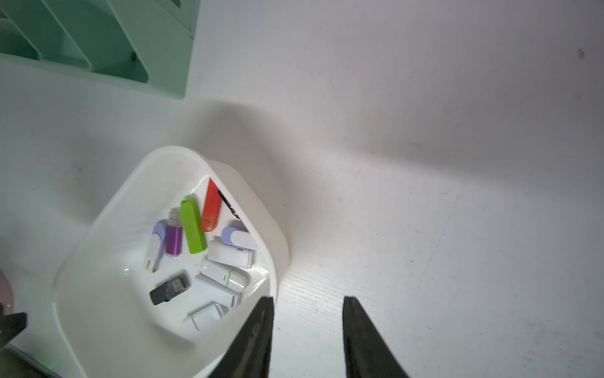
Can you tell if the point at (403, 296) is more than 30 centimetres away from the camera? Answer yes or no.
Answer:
No
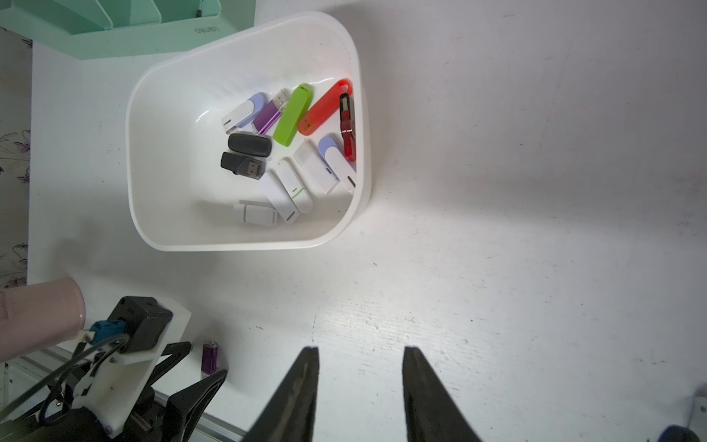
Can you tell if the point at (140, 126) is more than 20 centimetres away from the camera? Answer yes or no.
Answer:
Yes
